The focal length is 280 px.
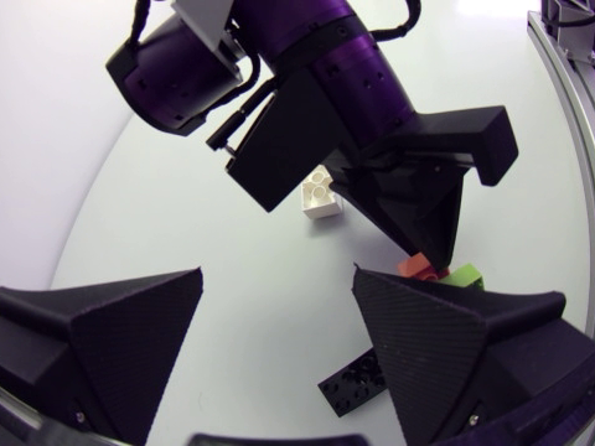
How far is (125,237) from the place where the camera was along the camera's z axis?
1.252 ft

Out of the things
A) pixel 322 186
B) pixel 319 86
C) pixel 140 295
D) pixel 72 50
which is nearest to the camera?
pixel 140 295

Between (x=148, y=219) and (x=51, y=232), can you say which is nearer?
(x=148, y=219)

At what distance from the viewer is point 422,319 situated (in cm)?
6.8

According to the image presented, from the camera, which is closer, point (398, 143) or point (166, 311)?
point (166, 311)

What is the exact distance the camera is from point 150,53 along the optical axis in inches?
4.36

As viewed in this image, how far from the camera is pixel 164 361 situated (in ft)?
0.259

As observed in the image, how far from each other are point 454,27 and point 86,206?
2.586 ft

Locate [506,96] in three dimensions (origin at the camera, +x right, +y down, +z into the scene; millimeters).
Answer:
(228, -128, 217)

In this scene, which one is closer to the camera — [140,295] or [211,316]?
[140,295]

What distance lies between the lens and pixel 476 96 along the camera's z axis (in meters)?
0.234

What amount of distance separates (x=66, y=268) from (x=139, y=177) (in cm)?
28.2

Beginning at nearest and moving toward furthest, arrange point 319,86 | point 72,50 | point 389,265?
point 319,86 < point 389,265 < point 72,50

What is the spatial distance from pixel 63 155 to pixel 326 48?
2.202 ft

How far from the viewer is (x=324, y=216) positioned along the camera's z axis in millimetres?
252

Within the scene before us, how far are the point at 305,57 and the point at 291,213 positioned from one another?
0.178m

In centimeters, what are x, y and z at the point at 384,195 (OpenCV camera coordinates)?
(4.3, -1.3, 13.4)

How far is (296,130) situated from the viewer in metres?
0.109

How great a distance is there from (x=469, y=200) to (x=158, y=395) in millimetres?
242

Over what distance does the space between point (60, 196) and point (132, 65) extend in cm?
59.5

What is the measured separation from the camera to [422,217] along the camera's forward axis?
112 millimetres

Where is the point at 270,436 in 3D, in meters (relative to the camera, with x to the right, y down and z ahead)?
(-0.018, 0.181, 0.187)

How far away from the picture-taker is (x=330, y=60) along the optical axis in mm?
105
